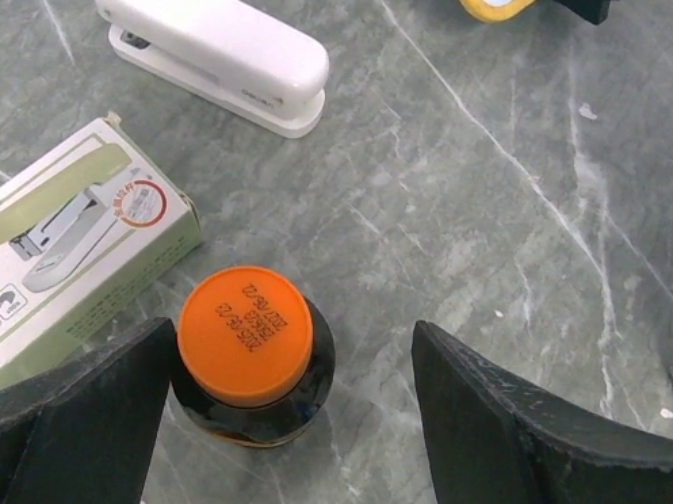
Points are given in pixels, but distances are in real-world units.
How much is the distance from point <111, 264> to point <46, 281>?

About 0.8 in

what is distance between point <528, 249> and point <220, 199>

About 5.3 in

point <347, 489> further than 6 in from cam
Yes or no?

Yes

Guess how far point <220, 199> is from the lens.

About 8.9 in

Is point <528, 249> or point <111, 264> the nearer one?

Point <111, 264>

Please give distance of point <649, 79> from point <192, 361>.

About 10.8 in

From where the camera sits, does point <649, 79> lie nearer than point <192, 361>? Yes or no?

No

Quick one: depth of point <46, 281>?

About 6.7 in

